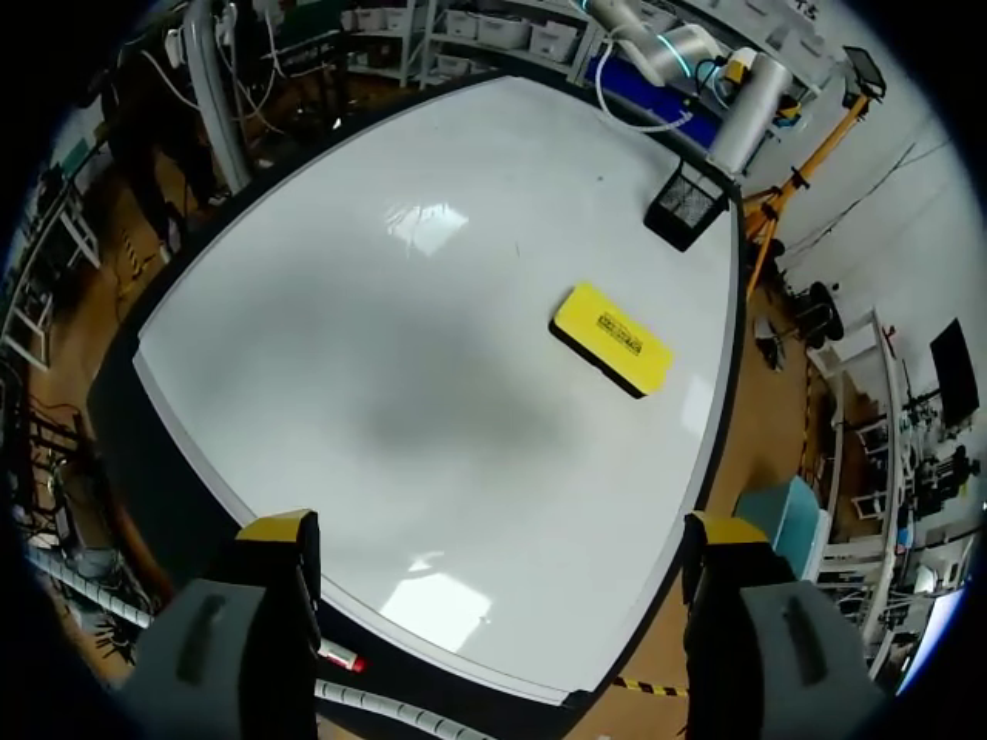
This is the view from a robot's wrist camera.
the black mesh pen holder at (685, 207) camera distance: 32.4 cm.
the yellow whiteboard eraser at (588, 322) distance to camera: 26.0 cm.
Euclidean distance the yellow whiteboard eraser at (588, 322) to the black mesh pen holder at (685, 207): 24.4 cm.
